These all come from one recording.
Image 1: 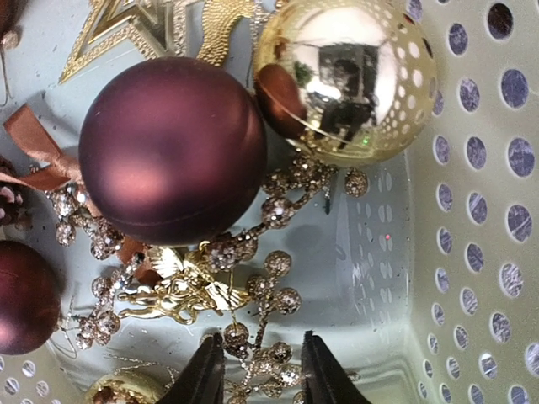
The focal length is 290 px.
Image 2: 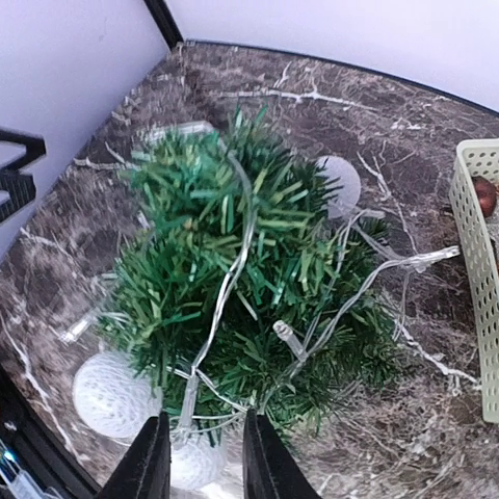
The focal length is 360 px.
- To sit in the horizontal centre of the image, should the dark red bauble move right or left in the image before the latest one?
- Right.
